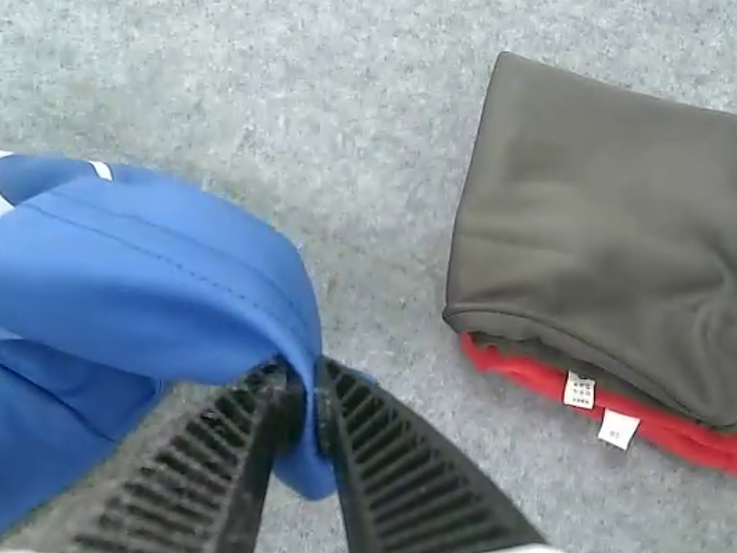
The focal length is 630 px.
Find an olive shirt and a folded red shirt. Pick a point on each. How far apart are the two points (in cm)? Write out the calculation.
Olive shirt: at (616, 225), depth ≈ 28.6 cm
Folded red shirt: at (689, 442), depth ≈ 29.9 cm
Difference in the image plane ≈ 10.8 cm
Depth difference = 29.9 - 28.6 = 1.3 cm
Straight-line distance = sqrt(difference in the image plane^2 + depth difference^2) = sqrt(10.8^2 + 1.3^2) = 10.9 cm
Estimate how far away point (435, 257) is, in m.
0.32
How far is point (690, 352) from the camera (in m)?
0.27
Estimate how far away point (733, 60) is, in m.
0.35
